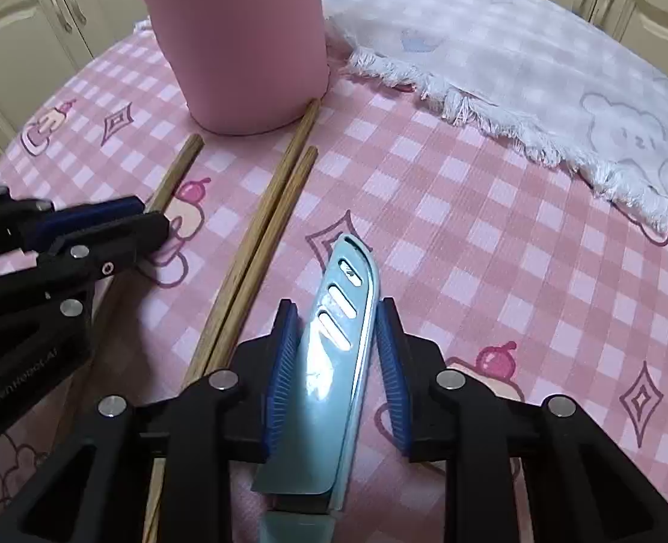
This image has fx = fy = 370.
Operator: distance from camera to pixel (588, 112)?
Options: 16.0 cm | 34.7 cm
Robot: 16.0 cm
Operator: How far back from the lens is pixel (185, 210)?
Options: 2.5 cm | 8.4 cm | 4.6 cm | 15.4 cm
Robot: 15.4 cm
Operator: Pixel (222, 276) — depth?
Options: 3.0 cm | 30.3 cm | 6.5 cm | 14.1 cm
Robot: 14.1 cm
Operator: Identify whichever of pixel (187, 421) and pixel (91, 179) lies farther from the camera.
Options: pixel (187, 421) | pixel (91, 179)
Robot: pixel (91, 179)
Operator: What's the depth of pixel (299, 151) in this frame?
Options: 36.6 cm | 16.0 cm | 10.6 cm | 24.2 cm
Robot: 16.0 cm
